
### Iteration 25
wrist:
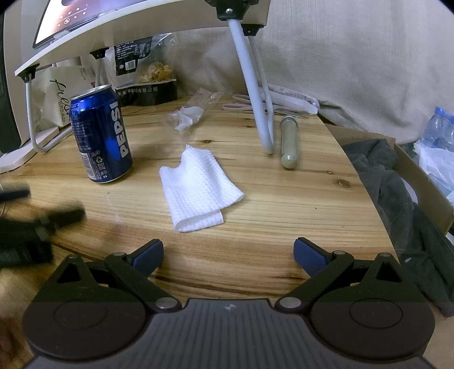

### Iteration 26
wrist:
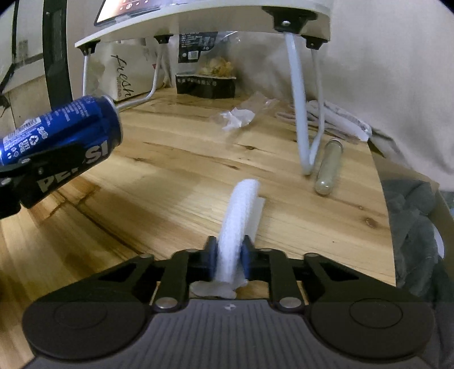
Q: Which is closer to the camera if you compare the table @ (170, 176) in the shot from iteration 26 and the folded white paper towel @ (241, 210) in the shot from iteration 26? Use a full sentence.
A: Of the table @ (170, 176) in the shot from iteration 26 and the folded white paper towel @ (241, 210) in the shot from iteration 26, the lower depth value goes to the folded white paper towel.
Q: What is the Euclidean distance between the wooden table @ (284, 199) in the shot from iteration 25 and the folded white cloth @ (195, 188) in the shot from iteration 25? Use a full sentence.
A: The Euclidean distance from the wooden table @ (284, 199) in the shot from iteration 25 to the folded white cloth @ (195, 188) in the shot from iteration 25 measures 8.7 cm.
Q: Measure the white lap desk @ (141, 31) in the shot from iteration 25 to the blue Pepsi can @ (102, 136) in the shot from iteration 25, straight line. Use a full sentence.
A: The blue Pepsi can @ (102, 136) in the shot from iteration 25 lies at a distance from the white lap desk @ (141, 31) in the shot from iteration 25 of about 27.5 cm.
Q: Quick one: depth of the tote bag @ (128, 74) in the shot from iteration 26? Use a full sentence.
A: The distance from the camera to the tote bag @ (128, 74) in the shot from iteration 26 is 53.9 cm.
